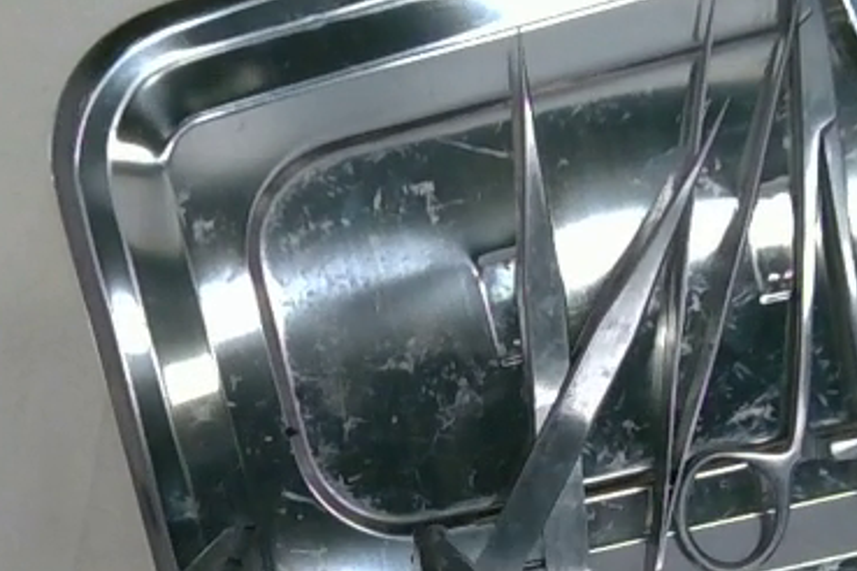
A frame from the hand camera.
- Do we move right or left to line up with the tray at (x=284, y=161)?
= left
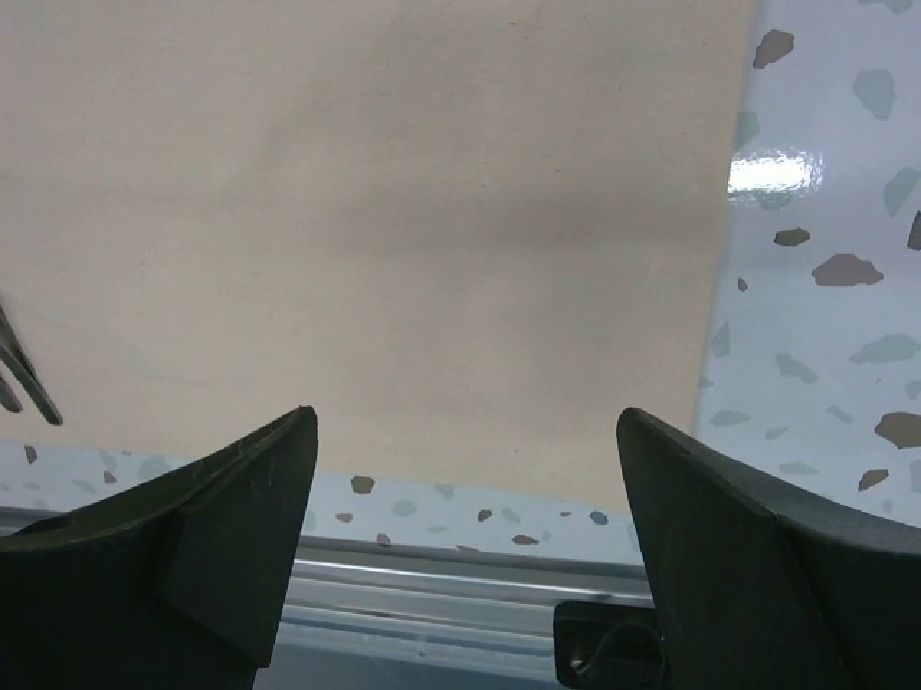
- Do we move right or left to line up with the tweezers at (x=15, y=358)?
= left
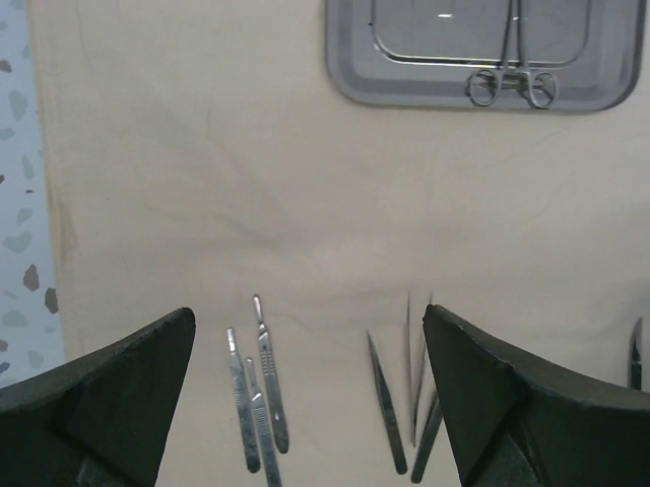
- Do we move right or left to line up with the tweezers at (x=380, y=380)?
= right
